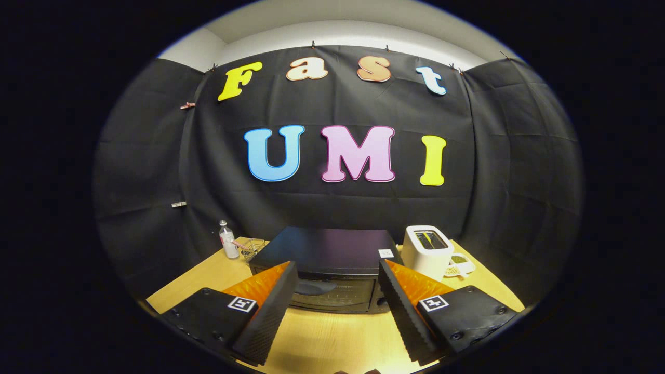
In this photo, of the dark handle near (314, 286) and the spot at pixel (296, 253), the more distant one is the spot at pixel (296, 253).
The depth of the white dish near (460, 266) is 0.43 meters.
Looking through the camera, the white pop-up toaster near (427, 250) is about 0.38 meters away.
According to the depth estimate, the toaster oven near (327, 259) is 0.32 meters from the camera.
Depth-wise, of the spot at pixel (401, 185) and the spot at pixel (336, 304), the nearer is the spot at pixel (336, 304).
